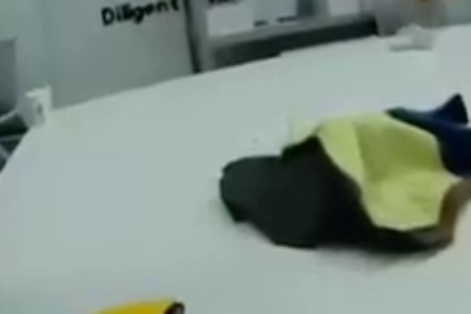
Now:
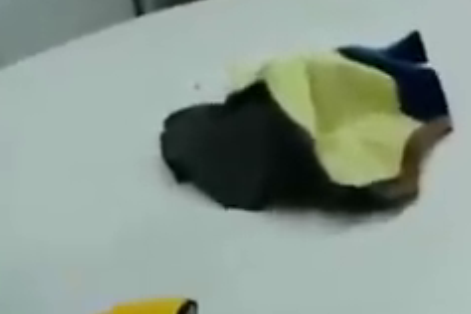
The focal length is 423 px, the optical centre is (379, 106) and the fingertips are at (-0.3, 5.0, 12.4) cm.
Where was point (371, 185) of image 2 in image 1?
[412, 230]
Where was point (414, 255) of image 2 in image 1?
[450, 294]
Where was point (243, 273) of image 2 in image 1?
[290, 301]
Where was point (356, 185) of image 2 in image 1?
[398, 230]
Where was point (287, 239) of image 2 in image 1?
[333, 274]
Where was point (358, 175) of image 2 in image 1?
[401, 221]
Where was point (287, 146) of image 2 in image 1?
[337, 194]
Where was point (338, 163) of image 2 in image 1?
[383, 211]
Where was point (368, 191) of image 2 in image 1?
[409, 236]
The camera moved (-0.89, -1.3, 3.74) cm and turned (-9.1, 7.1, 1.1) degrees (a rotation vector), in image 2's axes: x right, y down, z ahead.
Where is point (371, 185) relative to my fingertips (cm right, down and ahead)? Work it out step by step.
In image 1: (412, 230)
Lens distortion: too large to triangulate
Depth by eye ≈ 34.8 cm
Right of the camera = (x − centre x) × depth ÷ focal length = (371 − 379) × 34.8 ÷ 423 = -0.7 cm
Down from the camera = (y − centre y) × depth ÷ focal length = (185 − 106) × 34.8 ÷ 423 = 6.5 cm
Offset = (right, down, depth) − fingertips = (-0.7, 6.5, 34.8) − (-0.3, 5.0, 12.4) = (-0.4, 1.5, 22.4) cm
Between the fingers? no
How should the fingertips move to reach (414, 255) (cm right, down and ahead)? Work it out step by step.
In image 1: (450, 294)
Lens distortion: too large to triangulate
Depth by eye ≈ 28.9 cm
Right of the camera ≈ 2.5 cm
Down from the camera ≈ 10.7 cm
Offset = (right, down, depth) − fingertips = (2.5, 10.7, 28.9) − (-0.3, 5.0, 12.4) = (2.8, 5.7, 16.5) cm
Between the fingers? no
